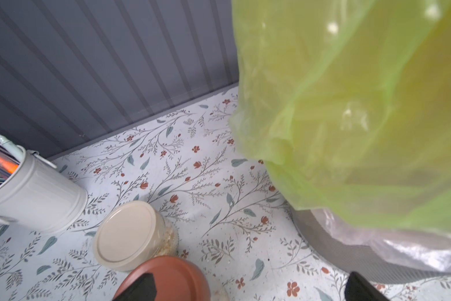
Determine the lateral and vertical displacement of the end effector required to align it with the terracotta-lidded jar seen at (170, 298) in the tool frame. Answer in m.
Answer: left by 0.06 meters and down by 0.07 meters
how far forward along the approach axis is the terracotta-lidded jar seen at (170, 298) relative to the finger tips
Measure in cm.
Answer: 4 centimeters
